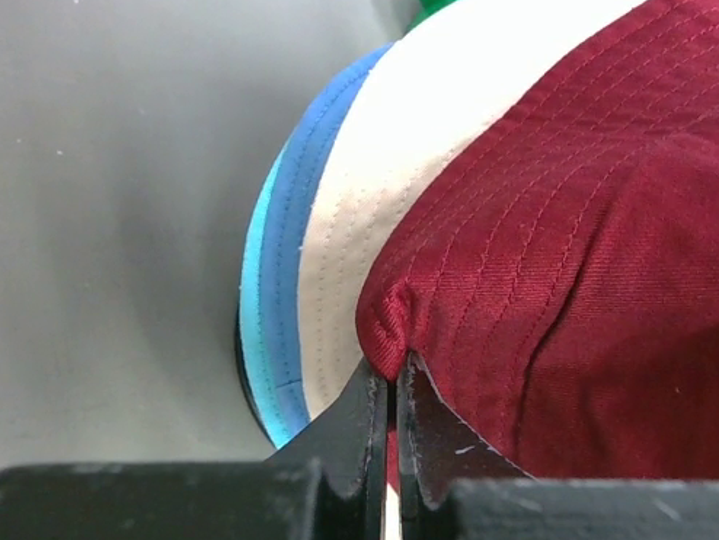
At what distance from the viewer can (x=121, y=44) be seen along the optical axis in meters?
0.269

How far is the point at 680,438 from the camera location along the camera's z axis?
6.66 inches

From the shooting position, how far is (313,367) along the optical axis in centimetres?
15.8

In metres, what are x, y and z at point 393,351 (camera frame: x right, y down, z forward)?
(0.008, 0.019, 0.132)

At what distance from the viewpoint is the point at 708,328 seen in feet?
0.539

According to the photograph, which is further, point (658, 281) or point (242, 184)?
point (242, 184)

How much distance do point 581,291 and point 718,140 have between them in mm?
71

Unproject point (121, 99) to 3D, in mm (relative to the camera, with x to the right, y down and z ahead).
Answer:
(-107, -77, 264)

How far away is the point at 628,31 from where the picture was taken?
198mm

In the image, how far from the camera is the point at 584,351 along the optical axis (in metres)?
0.172

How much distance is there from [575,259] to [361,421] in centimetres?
9.9

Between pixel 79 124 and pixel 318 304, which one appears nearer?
pixel 318 304

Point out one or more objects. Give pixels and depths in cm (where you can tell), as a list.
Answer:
- teal hat [261,307]
- beige hat [396,162]: 17.3 cm
- blue hat [299,191]

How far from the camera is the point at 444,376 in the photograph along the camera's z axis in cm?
16.1

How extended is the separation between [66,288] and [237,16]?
0.185 meters

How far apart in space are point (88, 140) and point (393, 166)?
14.9 centimetres

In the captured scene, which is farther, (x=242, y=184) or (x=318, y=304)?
(x=242, y=184)

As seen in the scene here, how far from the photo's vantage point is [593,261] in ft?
0.541
